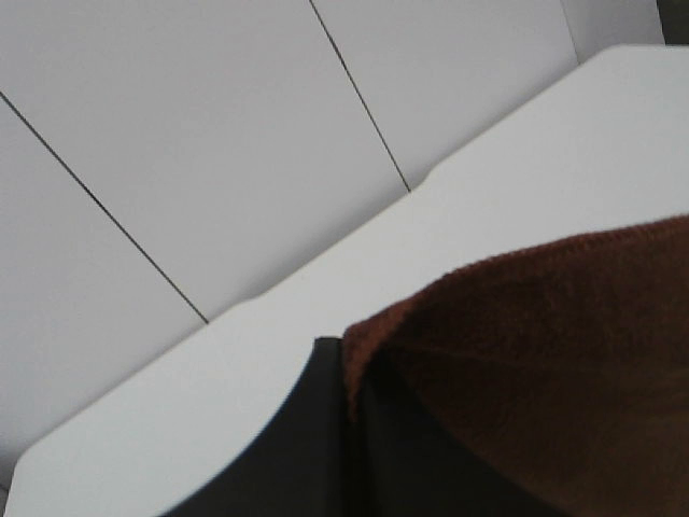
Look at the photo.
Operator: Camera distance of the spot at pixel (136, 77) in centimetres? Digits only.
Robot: 69.6
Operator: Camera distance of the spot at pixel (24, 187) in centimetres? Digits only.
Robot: 68.9
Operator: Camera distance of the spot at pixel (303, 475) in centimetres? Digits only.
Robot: 6.7
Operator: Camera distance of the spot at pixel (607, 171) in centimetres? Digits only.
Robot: 66.6
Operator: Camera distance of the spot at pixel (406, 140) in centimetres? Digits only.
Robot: 88.2
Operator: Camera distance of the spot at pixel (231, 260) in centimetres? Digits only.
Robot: 83.1
